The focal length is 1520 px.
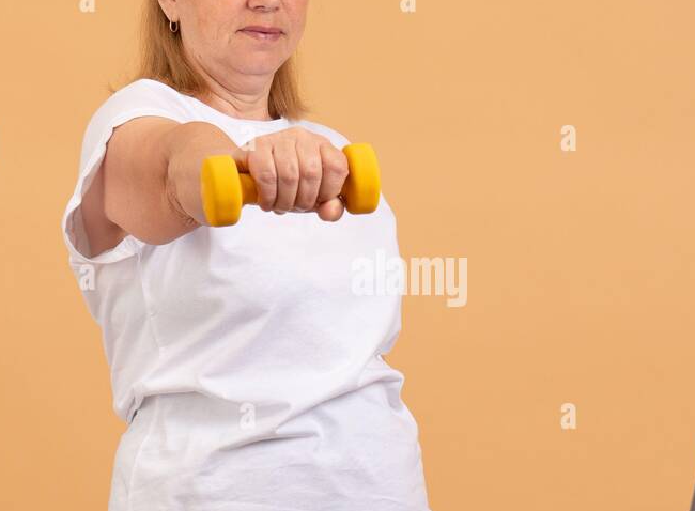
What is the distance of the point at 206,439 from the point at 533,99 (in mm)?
1653

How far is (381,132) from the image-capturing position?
9.36ft

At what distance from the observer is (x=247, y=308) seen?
1.36m

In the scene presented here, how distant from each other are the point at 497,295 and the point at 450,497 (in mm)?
391

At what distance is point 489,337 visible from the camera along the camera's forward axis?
2.86 meters

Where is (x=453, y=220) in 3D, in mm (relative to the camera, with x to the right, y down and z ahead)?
(200, -65, 2850)

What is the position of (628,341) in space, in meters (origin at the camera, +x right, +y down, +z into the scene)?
(0.54, 0.16, 2.88)

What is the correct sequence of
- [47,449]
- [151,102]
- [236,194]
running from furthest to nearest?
[47,449] → [151,102] → [236,194]

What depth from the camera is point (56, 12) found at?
2.87 meters

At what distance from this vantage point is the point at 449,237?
2851 millimetres

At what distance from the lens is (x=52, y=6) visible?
2866 millimetres

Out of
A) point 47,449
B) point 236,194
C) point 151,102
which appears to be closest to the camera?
point 236,194

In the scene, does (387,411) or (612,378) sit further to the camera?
(612,378)

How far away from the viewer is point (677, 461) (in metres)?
2.87

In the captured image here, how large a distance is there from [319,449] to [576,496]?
5.16 feet

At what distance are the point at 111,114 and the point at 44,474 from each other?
1.61 meters

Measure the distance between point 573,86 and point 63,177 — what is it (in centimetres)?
97

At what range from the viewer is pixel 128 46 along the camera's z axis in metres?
2.87

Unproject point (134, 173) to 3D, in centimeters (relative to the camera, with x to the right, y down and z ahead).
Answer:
(-18, -7, 127)

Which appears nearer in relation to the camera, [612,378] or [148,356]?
[148,356]

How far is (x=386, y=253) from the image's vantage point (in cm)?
150

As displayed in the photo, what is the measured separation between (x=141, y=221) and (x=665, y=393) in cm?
181

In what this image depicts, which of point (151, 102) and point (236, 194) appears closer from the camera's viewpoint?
point (236, 194)
